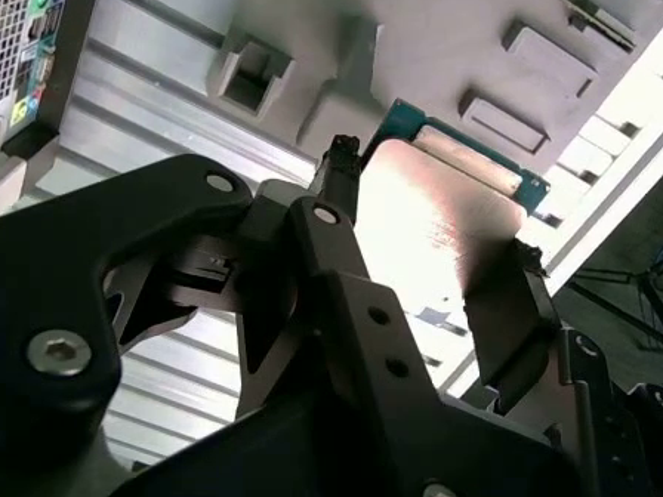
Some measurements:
Tell me which of the surface at (x=551, y=460) and the surface at (x=469, y=51) sits nearer to the lens. the surface at (x=551, y=460)
Tell me which of the surface at (x=600, y=98) and the surface at (x=107, y=357) sits nearer to the lens. the surface at (x=107, y=357)
Tell me which of the surface at (x=46, y=79) and the surface at (x=530, y=345) sits nearer to the lens. the surface at (x=530, y=345)
Say the depth of the surface at (x=606, y=261). Use inches. approximately 55.4in
Determine the distance from the surface at (x=107, y=357) to the surface at (x=469, y=51). Use inches. approximately 12.7in
